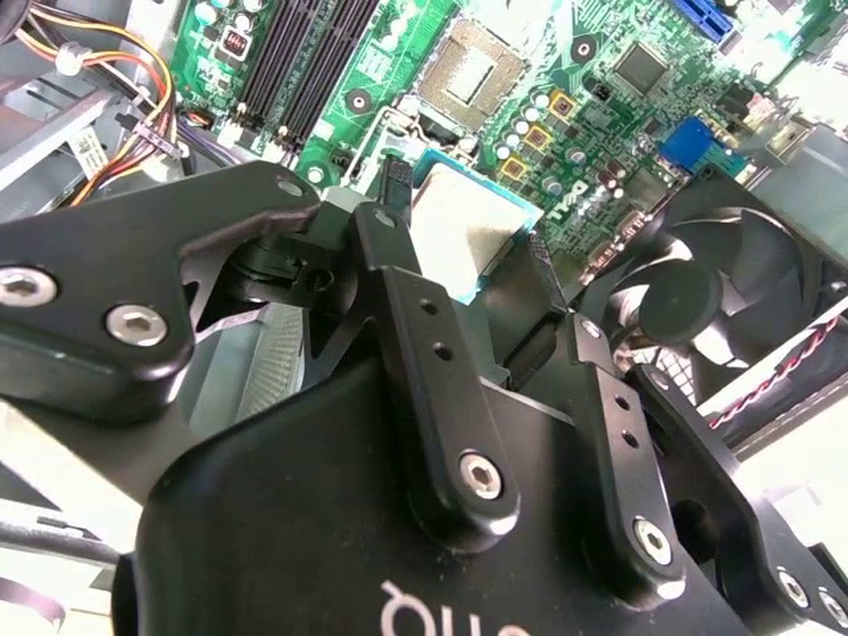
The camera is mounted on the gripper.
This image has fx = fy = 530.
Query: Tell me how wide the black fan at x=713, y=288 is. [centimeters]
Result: 7 cm
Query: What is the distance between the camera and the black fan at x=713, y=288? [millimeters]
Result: 197 mm
